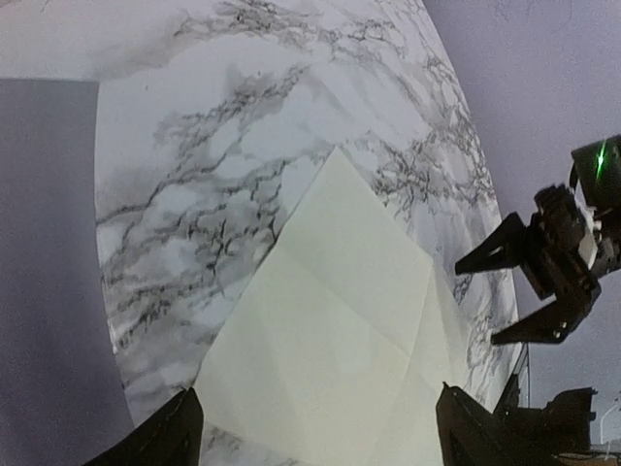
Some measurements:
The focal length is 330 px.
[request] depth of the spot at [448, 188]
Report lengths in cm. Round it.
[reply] 34 centimeters from the camera.
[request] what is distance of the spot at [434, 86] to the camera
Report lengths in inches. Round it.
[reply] About 15 inches from the camera.
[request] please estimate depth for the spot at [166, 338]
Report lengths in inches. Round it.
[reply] The depth is 5 inches.
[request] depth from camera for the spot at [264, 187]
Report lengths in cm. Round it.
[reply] That's 18 centimeters.
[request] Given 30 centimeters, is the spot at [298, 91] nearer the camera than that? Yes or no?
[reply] Yes.
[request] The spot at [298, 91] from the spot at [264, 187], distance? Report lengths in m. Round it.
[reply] Estimated: 0.08 meters.
